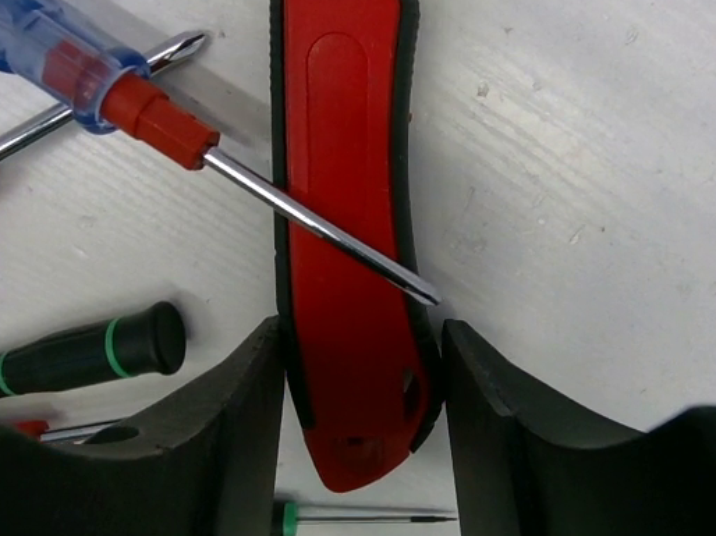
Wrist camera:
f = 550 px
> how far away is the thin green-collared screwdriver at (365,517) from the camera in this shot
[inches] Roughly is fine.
~7 in
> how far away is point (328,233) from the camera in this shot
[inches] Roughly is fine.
~5 in
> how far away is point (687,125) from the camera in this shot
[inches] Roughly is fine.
~5 in
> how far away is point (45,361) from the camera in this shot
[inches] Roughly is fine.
~6 in
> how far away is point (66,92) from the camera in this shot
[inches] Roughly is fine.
~5 in
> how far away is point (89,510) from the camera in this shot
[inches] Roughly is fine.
~2 in
